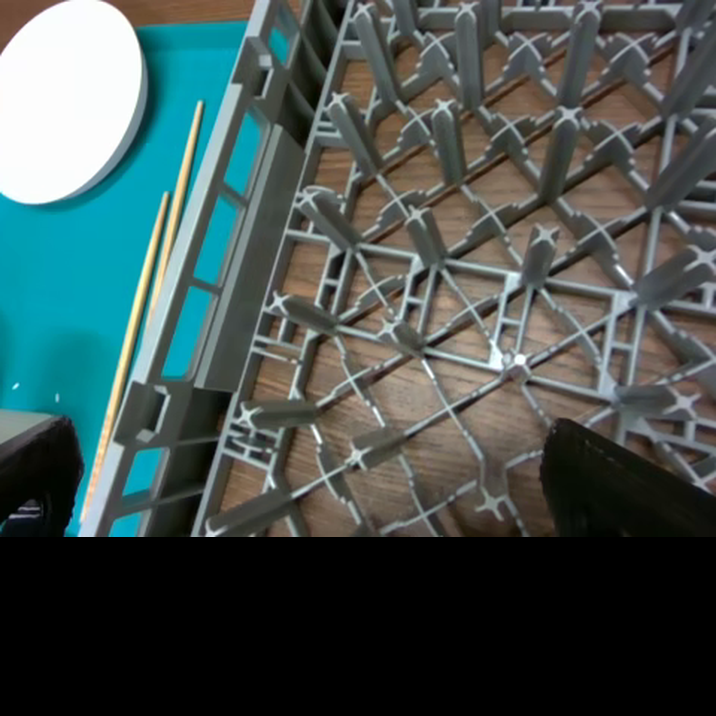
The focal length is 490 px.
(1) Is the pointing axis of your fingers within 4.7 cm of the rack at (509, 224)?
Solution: No
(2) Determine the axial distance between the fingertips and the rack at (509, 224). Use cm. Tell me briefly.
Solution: 18.8 cm or so.
